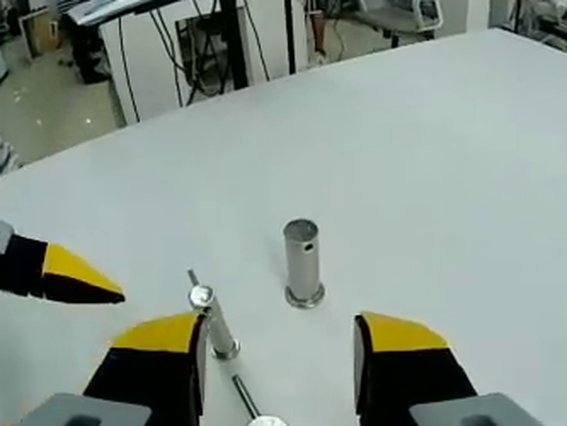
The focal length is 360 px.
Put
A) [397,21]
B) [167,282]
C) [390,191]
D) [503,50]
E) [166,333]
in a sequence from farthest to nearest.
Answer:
[397,21] > [503,50] > [390,191] > [167,282] > [166,333]

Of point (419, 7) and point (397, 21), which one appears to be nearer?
point (419, 7)

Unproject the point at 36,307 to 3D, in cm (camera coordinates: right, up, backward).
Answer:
(-19.4, -8.4, -23.4)

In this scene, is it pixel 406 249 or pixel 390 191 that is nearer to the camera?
pixel 406 249

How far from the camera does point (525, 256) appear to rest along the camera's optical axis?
0.24 m

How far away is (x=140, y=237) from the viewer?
294mm

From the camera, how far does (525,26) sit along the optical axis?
2.85 metres

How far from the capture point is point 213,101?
487mm

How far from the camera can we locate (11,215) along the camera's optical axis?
0.32 metres

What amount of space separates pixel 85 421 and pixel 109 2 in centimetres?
54.1

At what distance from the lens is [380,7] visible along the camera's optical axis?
8.330 ft

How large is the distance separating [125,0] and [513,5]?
3.98 metres

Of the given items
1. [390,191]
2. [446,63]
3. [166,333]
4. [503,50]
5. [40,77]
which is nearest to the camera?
[166,333]

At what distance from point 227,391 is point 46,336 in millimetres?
142

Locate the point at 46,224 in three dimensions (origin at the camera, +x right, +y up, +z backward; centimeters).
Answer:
(-23.7, -1.9, -30.9)

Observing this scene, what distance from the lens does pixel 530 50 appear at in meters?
0.64

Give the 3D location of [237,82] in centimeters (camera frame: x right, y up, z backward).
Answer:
(-10.2, 29.1, -76.7)

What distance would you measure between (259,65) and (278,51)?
0.14 meters

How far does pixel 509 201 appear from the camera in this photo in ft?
0.96

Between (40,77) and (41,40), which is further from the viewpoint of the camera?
(41,40)

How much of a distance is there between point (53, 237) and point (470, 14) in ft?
11.63

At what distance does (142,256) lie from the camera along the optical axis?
27.8cm

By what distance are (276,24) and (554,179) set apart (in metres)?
1.91
